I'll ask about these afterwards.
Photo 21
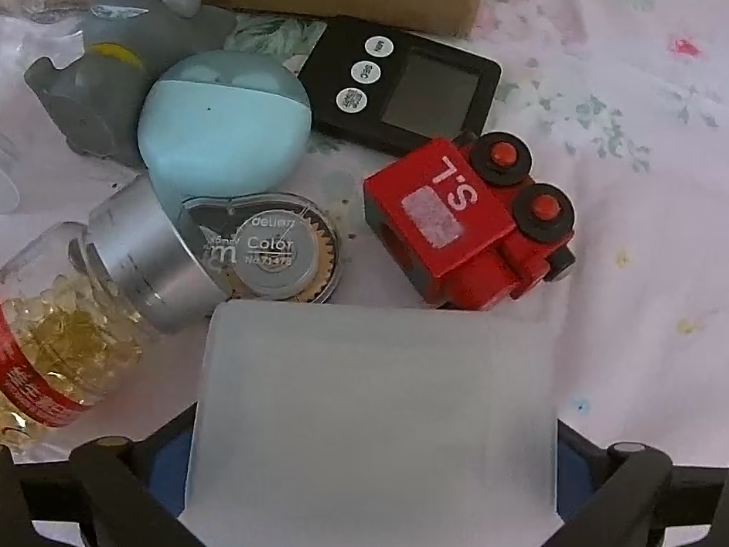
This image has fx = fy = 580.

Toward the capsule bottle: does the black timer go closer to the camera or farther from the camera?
closer
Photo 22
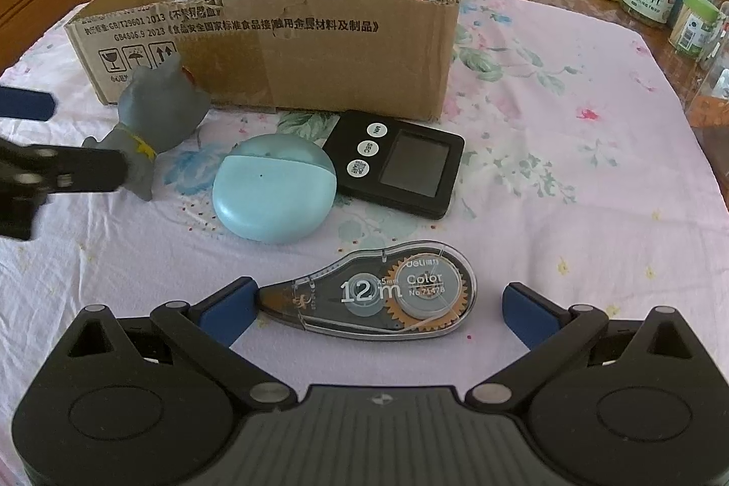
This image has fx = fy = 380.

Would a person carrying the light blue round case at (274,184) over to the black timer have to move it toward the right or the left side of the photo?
right
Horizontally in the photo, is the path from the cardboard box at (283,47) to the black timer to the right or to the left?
right
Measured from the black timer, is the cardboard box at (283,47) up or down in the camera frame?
up
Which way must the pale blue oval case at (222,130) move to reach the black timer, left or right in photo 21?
right
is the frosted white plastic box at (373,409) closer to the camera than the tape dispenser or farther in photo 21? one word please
closer
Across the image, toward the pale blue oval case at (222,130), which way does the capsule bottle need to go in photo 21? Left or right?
right
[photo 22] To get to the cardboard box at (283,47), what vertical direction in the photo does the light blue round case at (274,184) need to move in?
up
